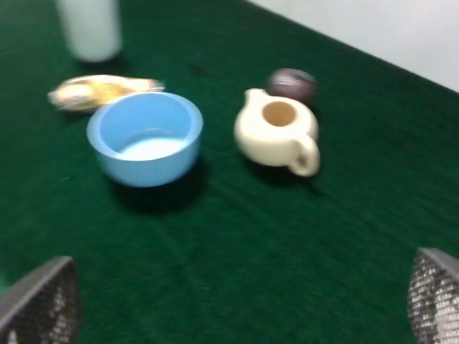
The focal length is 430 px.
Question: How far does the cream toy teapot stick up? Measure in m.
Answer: Around 0.06m

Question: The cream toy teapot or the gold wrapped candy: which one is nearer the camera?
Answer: The cream toy teapot

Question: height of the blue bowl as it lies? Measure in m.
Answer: Around 0.06m

